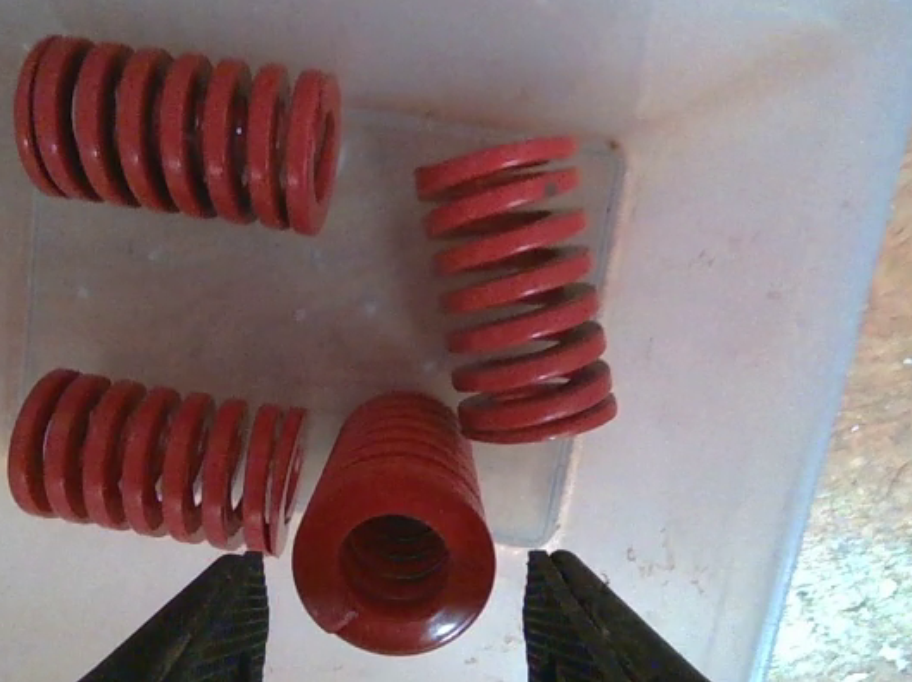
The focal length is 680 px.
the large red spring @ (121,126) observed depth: 0.111 m
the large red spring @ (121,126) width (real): 0.027 m
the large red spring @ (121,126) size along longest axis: 0.055 m
